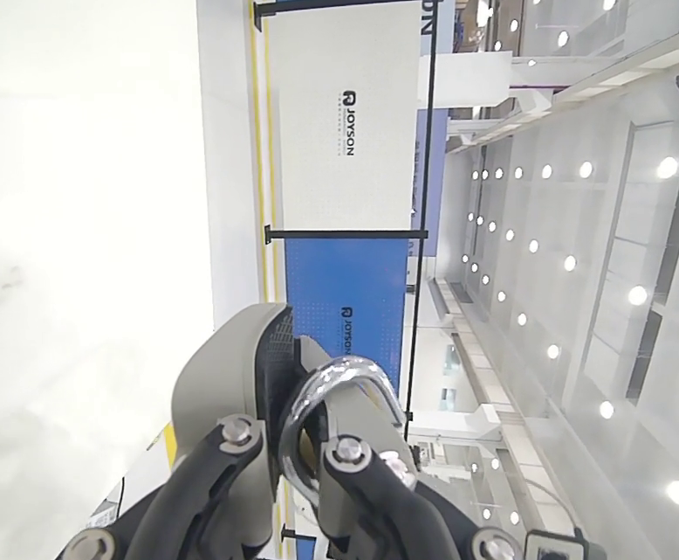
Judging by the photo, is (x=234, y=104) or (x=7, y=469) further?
(x=234, y=104)

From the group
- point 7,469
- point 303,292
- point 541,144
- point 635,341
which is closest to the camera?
point 7,469

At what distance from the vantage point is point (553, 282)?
9384 millimetres

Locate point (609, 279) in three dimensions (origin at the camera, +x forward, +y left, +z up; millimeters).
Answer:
(8491, -5234, 5)

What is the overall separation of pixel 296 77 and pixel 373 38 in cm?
52.3

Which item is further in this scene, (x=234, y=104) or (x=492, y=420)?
(x=492, y=420)

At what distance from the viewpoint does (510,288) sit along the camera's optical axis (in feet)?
33.63

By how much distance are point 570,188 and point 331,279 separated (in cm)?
790.9

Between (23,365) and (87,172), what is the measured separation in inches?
6.60

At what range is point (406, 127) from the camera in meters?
2.87

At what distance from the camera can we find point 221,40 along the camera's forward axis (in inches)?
88.92

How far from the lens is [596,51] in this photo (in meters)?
7.74

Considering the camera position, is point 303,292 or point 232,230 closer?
point 232,230

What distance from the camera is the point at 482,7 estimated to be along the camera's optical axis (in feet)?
30.37

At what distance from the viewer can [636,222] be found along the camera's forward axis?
794.6cm

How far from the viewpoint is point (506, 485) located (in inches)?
310.11

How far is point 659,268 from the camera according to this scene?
7634 mm

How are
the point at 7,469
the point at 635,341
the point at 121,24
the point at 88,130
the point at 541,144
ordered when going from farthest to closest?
the point at 541,144 > the point at 635,341 > the point at 121,24 > the point at 88,130 > the point at 7,469

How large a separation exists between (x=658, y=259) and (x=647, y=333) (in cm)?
133.8

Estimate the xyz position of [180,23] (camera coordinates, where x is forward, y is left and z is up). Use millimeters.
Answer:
(503, 183, 294)

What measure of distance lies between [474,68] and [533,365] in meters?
6.04

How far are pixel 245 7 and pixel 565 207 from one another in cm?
849.4

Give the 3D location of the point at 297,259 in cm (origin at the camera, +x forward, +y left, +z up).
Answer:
(317.9, 31.7, 14.7)
